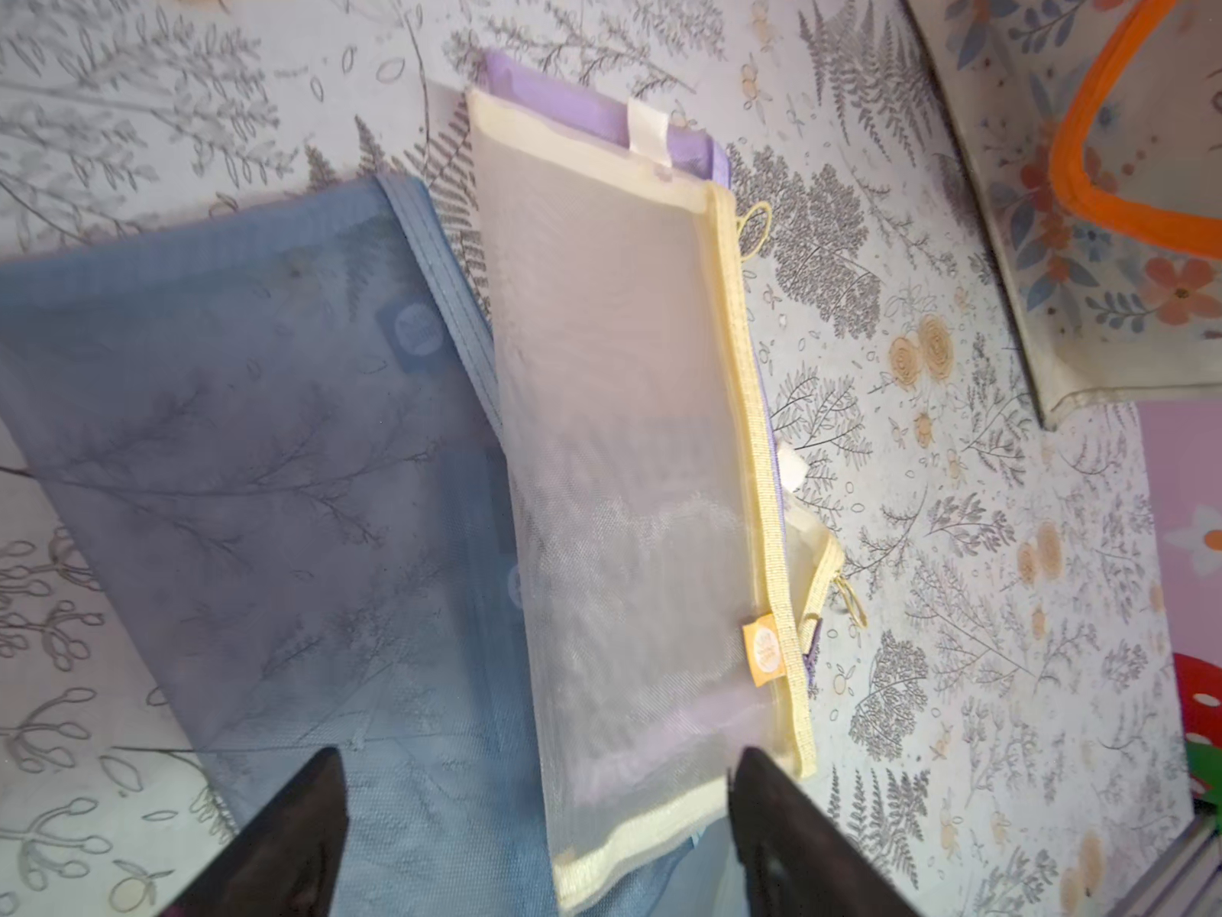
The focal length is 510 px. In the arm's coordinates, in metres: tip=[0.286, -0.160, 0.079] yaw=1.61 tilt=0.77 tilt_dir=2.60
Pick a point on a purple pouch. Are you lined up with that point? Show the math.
Purple pouch: pixel (577, 106)
Spot straight below the gripper: (442, 688)
Error right in the picture ~ 0.047 m
Error up in the picture ~ 0.198 m
Picture right, in the arm's axes = (cos(yaw), sin(yaw)) = (cos(1.61), sin(1.61)) = (-0.039, 0.999)
Picture up, in the arm's axes = (-sin(yaw), cos(yaw)) = (-0.999, -0.039)
Move = error right * picture right + error up * picture up = 0.047 * (-0.039, 0.999) + 0.198 * (-0.999, -0.039) = (-0.200, 0.039) m
Goal = tip + move = (0.286, -0.160) + (-0.200, 0.039) = (0.086, -0.121) m
Length of the move = sqrt((-0.200)**2 + 0.039**2) = 0.204 m
Lined up (within 0.02 m)? 0.204 >= 0.02, so no
